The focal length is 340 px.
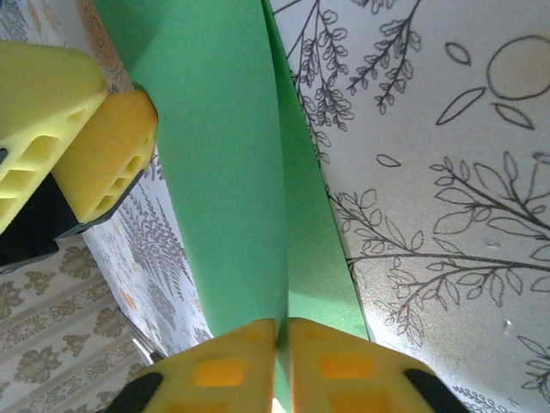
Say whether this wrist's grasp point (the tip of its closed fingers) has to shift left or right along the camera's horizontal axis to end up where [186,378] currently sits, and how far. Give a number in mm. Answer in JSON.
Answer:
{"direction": "left", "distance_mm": 18}

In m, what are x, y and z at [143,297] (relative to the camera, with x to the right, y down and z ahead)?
(-0.150, 0.102, 0.374)

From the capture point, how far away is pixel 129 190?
0.170 meters

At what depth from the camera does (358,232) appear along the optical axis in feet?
0.282

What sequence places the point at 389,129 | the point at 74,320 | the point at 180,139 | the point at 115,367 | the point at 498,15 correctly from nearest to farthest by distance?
the point at 498,15 → the point at 389,129 → the point at 180,139 → the point at 74,320 → the point at 115,367

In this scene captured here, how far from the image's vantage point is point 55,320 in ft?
2.026

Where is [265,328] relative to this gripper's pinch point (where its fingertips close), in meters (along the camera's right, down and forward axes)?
(-0.004, -0.006, -0.011)

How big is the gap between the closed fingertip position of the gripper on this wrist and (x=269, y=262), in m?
0.032

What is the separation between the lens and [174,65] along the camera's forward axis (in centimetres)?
11.6

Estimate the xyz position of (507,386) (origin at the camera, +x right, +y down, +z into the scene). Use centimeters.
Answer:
(5.0, 3.9, 7.2)

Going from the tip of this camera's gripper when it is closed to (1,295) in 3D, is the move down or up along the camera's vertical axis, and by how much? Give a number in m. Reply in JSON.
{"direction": "down", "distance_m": 0.118}

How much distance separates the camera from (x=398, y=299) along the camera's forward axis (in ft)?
0.281

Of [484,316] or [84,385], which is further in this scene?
[84,385]

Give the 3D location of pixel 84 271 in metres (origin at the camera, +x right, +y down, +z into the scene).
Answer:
(-0.374, 0.126, 0.646)

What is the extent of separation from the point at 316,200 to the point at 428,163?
3.4 centimetres

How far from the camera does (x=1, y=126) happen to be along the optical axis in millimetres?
85

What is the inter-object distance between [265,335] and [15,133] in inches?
3.23

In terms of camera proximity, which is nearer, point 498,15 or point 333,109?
point 498,15

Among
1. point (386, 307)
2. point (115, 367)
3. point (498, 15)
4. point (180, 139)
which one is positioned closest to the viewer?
point (498, 15)

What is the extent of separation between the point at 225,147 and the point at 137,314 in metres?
0.445

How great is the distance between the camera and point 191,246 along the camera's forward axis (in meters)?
0.171

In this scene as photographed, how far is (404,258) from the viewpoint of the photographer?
7.9 cm

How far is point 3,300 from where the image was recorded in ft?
1.873

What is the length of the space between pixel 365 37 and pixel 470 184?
34mm

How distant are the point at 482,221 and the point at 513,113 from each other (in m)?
0.020

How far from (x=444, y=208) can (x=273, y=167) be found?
0.160 ft

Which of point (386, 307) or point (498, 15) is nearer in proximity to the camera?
point (498, 15)
